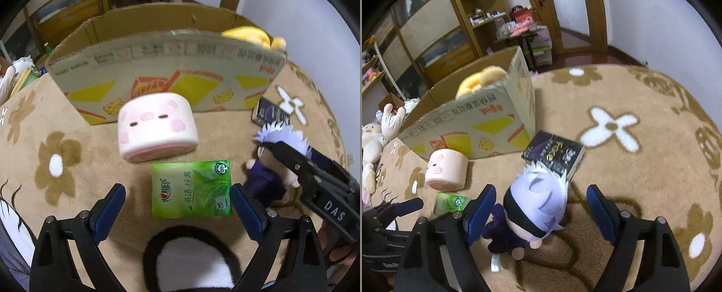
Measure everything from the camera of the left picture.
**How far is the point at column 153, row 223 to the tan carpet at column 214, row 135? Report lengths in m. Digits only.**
0.125

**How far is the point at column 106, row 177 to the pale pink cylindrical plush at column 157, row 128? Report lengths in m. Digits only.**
0.088

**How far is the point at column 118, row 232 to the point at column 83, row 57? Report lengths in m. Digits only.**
0.170

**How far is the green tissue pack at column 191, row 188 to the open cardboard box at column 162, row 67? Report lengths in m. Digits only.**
0.107

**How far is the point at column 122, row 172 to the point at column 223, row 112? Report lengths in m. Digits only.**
0.151

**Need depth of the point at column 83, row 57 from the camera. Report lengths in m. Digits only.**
0.071

